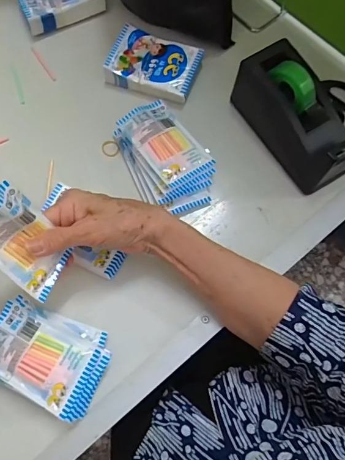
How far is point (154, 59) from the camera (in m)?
0.454
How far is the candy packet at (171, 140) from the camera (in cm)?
42.1
